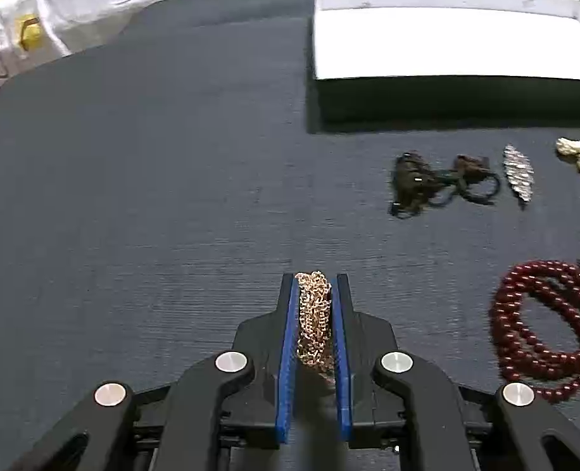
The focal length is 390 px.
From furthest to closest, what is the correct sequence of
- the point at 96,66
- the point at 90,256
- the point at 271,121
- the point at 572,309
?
the point at 96,66, the point at 271,121, the point at 90,256, the point at 572,309

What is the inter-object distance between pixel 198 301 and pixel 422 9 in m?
0.368

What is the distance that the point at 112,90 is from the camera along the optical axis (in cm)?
32.8

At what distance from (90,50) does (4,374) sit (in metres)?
0.397

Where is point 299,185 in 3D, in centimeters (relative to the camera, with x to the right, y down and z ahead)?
(0.5, -2.9, 22.3)

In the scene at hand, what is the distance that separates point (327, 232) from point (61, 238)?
170 millimetres

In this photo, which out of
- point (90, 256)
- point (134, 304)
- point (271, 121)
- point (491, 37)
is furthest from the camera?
point (491, 37)

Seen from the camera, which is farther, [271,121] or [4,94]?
[4,94]

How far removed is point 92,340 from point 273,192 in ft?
0.430

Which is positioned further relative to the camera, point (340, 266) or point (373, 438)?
point (340, 266)

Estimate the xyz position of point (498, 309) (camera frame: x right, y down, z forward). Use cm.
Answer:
(9.2, 3.5, 15.5)

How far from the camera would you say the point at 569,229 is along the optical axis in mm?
178

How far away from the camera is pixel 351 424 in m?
0.064

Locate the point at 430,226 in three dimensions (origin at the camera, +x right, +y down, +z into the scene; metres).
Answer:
(0.073, -0.004, 0.195)

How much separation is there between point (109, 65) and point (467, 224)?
38.3cm

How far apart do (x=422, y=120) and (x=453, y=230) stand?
3.58 inches

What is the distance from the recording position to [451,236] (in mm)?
189

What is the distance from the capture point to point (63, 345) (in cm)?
17.9

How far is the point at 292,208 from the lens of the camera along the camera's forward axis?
21.4 centimetres

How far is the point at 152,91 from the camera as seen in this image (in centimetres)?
31.1

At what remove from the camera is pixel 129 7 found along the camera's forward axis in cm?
57.4

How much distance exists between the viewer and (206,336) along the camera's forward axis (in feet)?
0.577

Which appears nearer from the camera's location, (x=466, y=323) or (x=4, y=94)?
(x=466, y=323)
